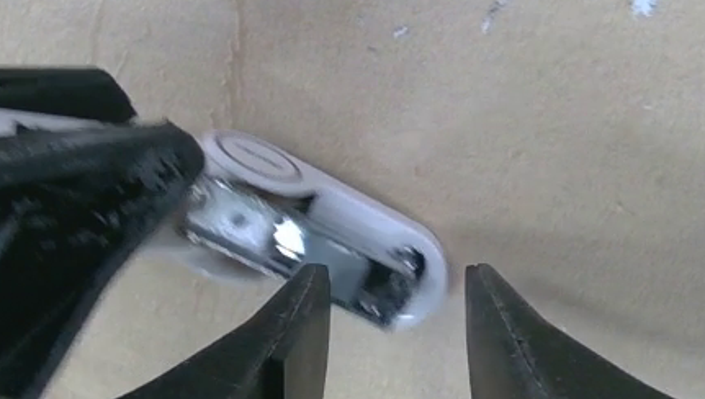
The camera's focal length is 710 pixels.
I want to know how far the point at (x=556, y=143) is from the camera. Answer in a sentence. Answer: The camera sees the point at (x=556, y=143) at a depth of 160 millimeters.
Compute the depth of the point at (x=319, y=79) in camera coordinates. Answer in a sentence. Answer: In camera coordinates, the point at (x=319, y=79) has a depth of 175 millimeters.
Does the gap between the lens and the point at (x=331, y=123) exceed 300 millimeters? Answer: no
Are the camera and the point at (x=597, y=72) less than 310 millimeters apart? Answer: yes
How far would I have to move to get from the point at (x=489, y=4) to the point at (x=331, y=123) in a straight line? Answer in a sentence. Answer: As the crow flies, the point at (x=489, y=4) to the point at (x=331, y=123) is 48 millimeters.
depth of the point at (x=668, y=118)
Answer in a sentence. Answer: The camera sees the point at (x=668, y=118) at a depth of 150 millimeters.
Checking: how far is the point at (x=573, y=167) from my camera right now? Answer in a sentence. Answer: The camera depth at the point at (x=573, y=167) is 160 millimeters.
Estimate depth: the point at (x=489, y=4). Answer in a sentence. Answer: The camera is separated from the point at (x=489, y=4) by 156 millimeters.
